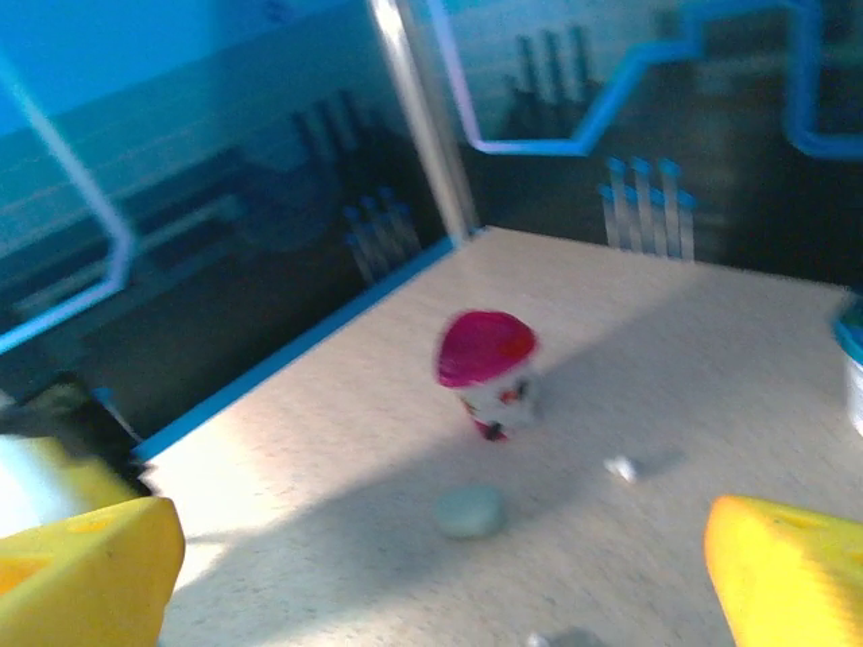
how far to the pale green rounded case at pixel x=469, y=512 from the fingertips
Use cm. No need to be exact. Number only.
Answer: 37
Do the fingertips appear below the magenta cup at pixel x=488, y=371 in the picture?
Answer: yes
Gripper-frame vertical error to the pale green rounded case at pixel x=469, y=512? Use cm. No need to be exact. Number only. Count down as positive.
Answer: 26
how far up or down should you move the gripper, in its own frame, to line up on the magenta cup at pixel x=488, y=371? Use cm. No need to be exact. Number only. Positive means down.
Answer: 17
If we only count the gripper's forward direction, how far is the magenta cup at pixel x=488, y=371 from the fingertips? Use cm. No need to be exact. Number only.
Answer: 33
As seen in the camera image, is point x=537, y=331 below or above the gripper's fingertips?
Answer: above
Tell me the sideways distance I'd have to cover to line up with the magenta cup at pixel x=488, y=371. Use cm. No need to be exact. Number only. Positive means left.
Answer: -5
